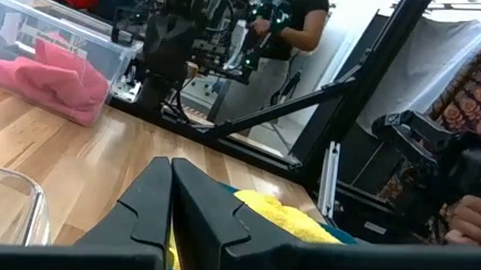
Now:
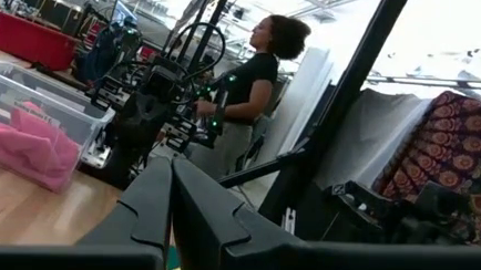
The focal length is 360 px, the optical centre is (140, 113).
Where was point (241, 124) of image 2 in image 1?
[277, 60]
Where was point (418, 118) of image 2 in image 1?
[480, 48]
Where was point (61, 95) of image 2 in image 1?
[87, 26]
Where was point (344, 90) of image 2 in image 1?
[406, 8]
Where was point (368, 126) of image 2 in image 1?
[418, 59]
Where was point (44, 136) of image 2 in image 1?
[71, 69]
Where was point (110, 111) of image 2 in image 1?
[138, 42]
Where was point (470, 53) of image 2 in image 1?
out of view
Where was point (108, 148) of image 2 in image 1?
[138, 83]
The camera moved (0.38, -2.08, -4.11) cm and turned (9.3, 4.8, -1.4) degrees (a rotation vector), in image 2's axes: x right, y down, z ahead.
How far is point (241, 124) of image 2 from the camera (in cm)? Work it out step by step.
Match in image 1: (277, 60)
Lens distortion: small
Without the rotation = (277, 60) rotated by (-9.3, -4.8, 1.4) degrees = (243, 122)
Parallax in x = 243 - 241 = 2 px, too small to triangulate
Estimated depth ≈ 205.4 cm
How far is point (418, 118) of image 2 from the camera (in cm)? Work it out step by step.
Match in image 1: (480, 48)
Lens distortion: small
Without the rotation = (480, 48) rotated by (-9.3, -4.8, 1.4) degrees = (424, 117)
Parallax in x = 424 - 418 = 6 px, too small to triangulate
Estimated depth ≈ 257.6 cm
